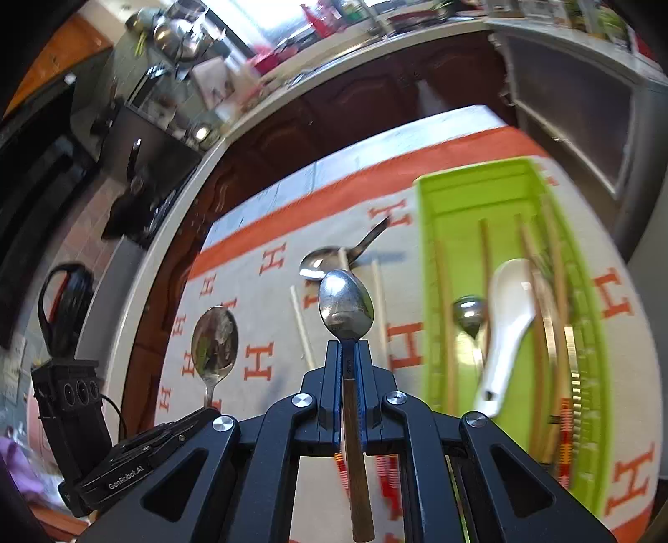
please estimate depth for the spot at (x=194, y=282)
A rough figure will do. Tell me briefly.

It's about 47 cm away.

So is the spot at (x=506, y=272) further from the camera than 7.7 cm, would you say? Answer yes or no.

yes

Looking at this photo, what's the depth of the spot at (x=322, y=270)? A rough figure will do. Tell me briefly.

27 cm from the camera.

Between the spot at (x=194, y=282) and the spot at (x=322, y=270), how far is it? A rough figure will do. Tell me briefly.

~35 cm

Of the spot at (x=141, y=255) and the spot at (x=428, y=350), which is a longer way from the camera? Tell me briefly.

Farther: the spot at (x=141, y=255)

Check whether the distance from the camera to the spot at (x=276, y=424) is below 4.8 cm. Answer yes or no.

no

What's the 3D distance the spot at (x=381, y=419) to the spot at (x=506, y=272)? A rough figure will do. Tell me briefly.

Approximately 15 cm.

